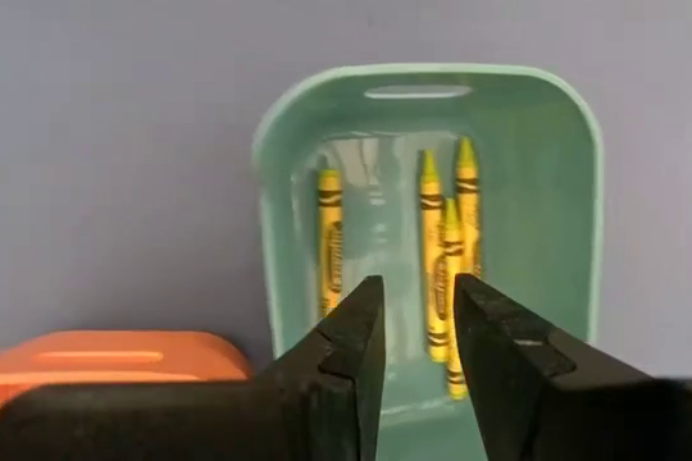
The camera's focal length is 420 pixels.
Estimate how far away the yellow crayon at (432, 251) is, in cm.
17.9
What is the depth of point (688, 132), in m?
0.20
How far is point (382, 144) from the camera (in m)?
0.17
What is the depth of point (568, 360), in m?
0.06
